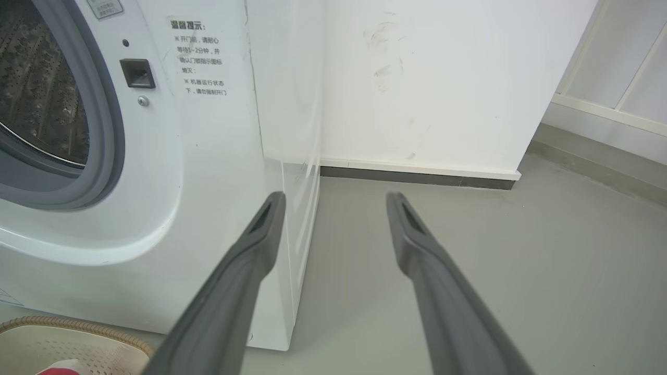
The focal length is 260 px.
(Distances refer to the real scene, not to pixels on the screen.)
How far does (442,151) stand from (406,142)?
0.414 ft

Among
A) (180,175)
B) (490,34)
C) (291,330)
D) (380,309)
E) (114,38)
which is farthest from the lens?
(490,34)

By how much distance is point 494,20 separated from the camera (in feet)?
2.134

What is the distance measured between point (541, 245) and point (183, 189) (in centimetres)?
89.6

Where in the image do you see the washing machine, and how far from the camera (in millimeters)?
(208, 155), 217 millimeters

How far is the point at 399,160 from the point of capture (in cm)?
89.5

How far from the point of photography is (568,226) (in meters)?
0.777

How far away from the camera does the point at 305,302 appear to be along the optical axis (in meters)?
0.557

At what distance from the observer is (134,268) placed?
13.01 inches

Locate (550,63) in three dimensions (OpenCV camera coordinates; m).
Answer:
(0.620, -0.348, 0.691)

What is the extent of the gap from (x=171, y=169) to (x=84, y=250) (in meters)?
0.232

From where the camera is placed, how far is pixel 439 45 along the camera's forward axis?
69.5cm

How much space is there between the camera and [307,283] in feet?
1.957

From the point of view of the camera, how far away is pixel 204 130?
0.203 metres

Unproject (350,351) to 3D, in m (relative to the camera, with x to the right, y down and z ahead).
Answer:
(0.037, 0.313, 0.481)

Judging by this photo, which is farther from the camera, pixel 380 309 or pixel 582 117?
pixel 582 117

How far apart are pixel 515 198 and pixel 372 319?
70.2 cm

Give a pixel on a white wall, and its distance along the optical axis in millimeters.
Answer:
[416,78], 747 millimeters
